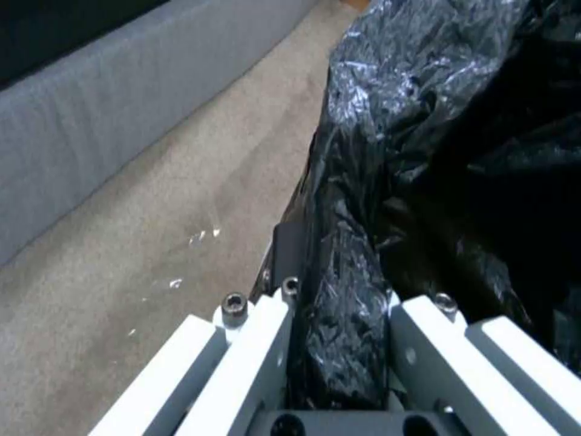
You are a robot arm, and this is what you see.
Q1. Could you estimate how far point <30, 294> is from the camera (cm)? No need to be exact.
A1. Roughly 40 centimetres from the viewpoint.

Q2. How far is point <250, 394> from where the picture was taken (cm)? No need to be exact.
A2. Somewhere near 7 centimetres.

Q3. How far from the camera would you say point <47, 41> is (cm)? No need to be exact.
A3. About 33 centimetres.

